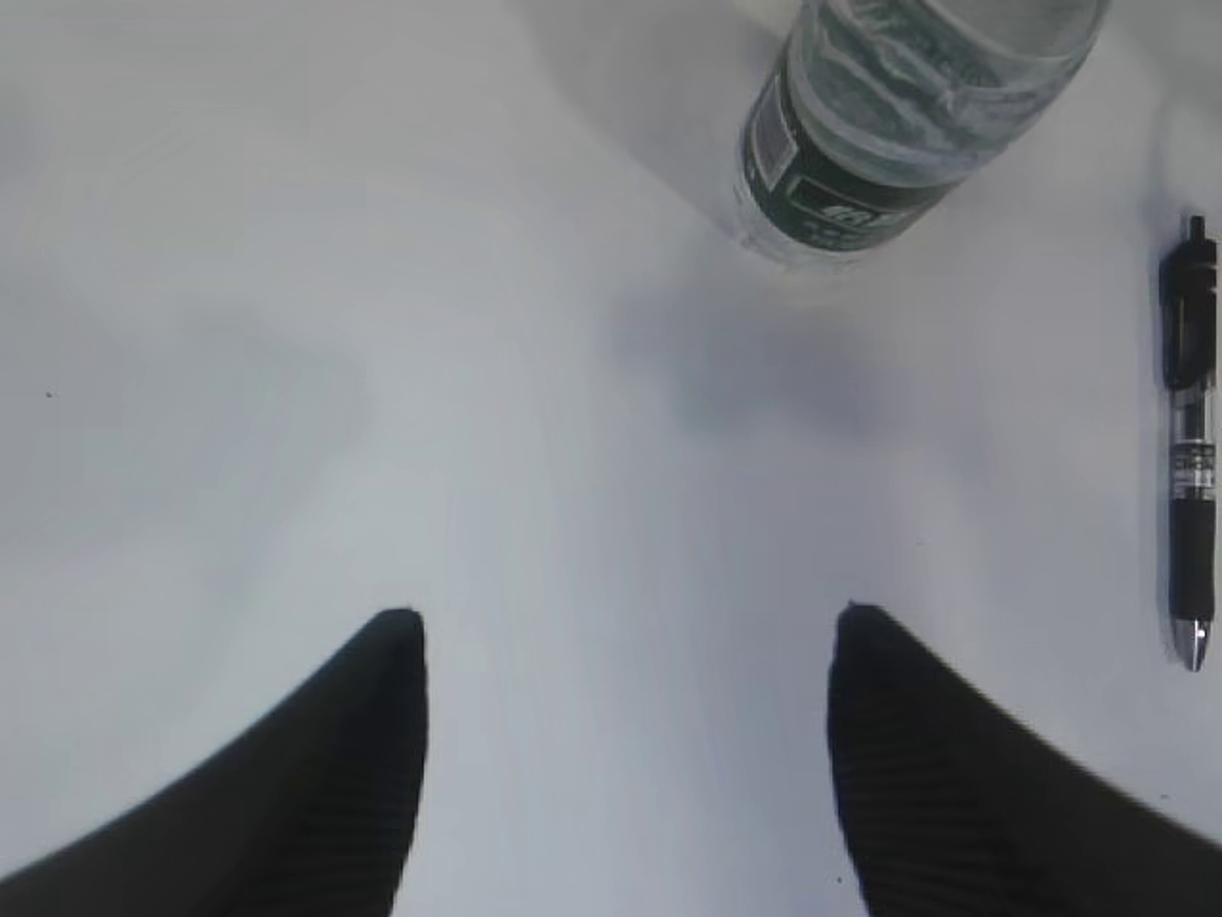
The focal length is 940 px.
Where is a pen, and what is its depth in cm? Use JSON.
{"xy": [1190, 268], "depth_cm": 29.4}
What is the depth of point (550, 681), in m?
0.276
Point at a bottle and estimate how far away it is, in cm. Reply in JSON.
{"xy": [888, 100], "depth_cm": 19.2}
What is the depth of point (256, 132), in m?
0.285
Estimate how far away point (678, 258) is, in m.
0.290
